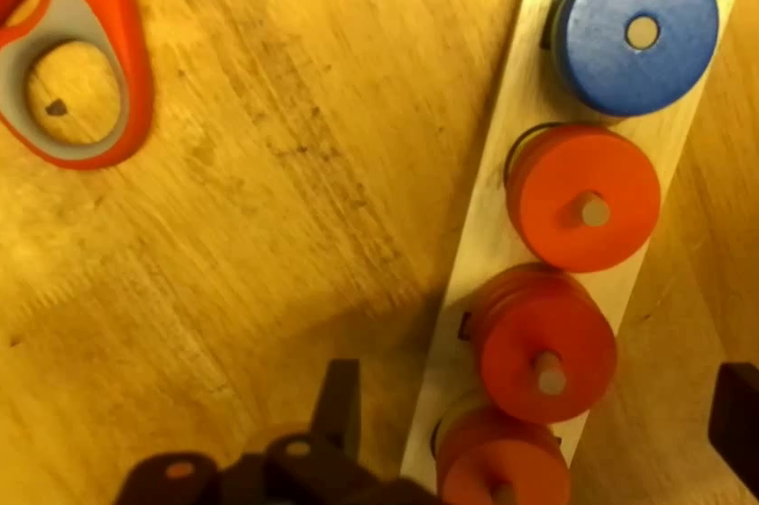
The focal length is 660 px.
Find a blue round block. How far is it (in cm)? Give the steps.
Position in the image: (626, 80)
Edge pixels: (552, 42), (716, 42)
Size in pixels = 716 - 552 = 164 px
Actual size ≈ 3.7 cm
Distance = focal length × actual size / size in pixels = 660 × 3.7 / 164 = 14.9 cm
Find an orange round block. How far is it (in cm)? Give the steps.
Position in the image: (498, 454)
Edge pixels: (437, 470), (567, 466)
Size in pixels = √((567 - 437)² + (470 - 466)²) = 130 px
Actual size ≈ 3.5 cm
Distance = focal length × actual size / size in pixels = 660 × 3.5 / 130 = 17.8 cm
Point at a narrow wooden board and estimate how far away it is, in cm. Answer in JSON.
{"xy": [534, 103], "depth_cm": 17.5}
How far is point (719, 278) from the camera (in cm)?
20.4
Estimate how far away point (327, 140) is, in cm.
19.1
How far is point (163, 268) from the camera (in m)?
0.204
